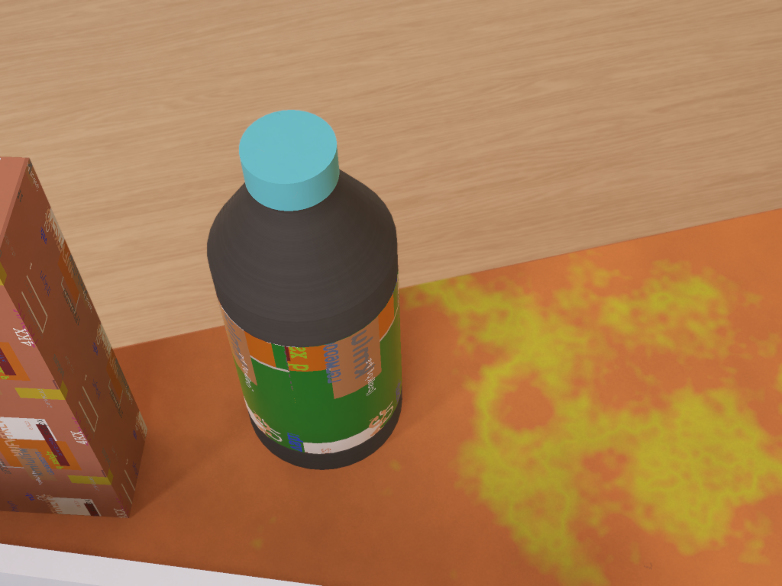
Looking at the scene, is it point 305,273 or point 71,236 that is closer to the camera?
point 305,273

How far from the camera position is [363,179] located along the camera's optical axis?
137.1 cm

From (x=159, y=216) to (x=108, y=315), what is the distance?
0.477ft

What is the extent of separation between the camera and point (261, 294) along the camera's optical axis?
1.211ft

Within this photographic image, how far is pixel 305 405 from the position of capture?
16.45 inches

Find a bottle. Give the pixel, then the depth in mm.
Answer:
(309, 296), 367 mm

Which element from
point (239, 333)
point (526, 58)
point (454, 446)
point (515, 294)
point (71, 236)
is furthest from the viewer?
point (526, 58)

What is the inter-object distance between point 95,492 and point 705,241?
28.9cm

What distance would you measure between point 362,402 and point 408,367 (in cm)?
6.5

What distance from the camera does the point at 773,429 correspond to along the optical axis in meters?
0.469

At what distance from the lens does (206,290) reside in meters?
1.286

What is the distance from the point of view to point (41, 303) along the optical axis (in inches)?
13.66

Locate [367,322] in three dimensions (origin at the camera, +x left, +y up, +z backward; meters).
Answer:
(0.008, -0.010, -0.387)

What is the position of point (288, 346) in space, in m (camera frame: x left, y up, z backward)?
(0.035, -0.018, -0.384)

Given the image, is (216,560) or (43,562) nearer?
(43,562)

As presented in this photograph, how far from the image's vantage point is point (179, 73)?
1.478 metres

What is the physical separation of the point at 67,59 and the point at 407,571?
3.992 ft

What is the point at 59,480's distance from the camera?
1.399 ft
